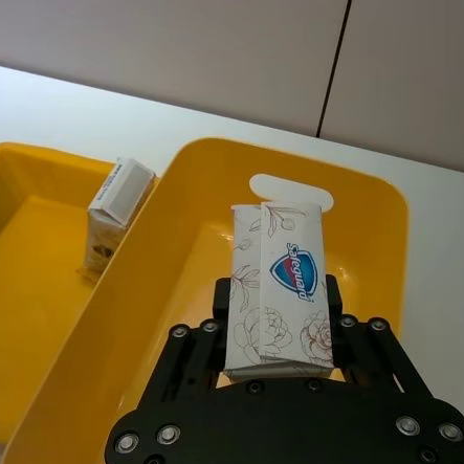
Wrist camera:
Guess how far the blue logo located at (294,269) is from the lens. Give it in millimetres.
Approximately 154 millimetres.

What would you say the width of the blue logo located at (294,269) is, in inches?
Approximately 0.7 inches.

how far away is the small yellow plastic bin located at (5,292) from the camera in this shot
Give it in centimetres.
Approximately 38.5 centimetres.

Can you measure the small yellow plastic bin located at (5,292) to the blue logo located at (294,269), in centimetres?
Approximately 34.4 centimetres.

